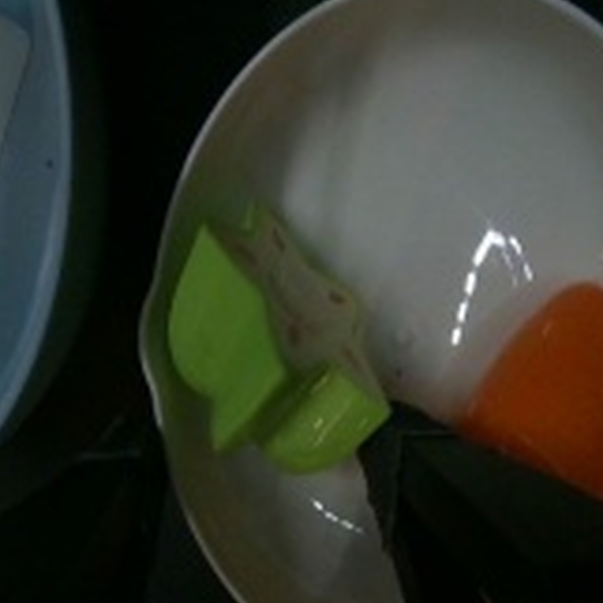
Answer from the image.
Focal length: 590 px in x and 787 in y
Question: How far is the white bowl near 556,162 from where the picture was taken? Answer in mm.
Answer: about 146 mm

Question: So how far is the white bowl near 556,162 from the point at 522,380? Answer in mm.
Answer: about 39 mm

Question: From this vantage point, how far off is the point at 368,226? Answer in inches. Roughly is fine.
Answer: about 6 in

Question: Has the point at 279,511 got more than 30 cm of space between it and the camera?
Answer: no

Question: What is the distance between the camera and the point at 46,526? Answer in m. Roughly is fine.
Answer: about 0.09 m

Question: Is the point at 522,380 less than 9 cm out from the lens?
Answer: no

